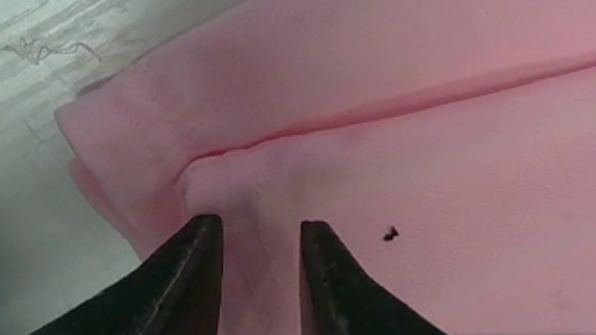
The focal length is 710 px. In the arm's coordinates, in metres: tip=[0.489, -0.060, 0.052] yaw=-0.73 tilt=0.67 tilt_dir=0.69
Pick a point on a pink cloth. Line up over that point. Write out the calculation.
Pink cloth: at (584, 71)
Spot straight below the gripper: (255, 207)
Error right in the picture ≈ 0.080 m
Error up in the picture ≈ 0.032 m
Picture right, in the arm's axes = (cos(yaw), sin(yaw)) = (cos(-0.73), sin(-0.73)) = (0.745, -0.667)
Picture up, in the arm's axes = (-sin(yaw), cos(yaw)) = (0.667, 0.745)
Move = error right · picture right + error up · picture up = 0.080 · (0.745, -0.667) + 0.032 · (0.667, 0.745) = (0.081, -0.030) m
New position = tip + move = (0.489, -0.060) + (0.081, -0.030) = (0.570, -0.090) m
Length of the move = √(0.081² + (-0.030)²) = 0.086 m
Lined up before moving (within 0.02 m)? 0.086 ≥ 0.02, so no
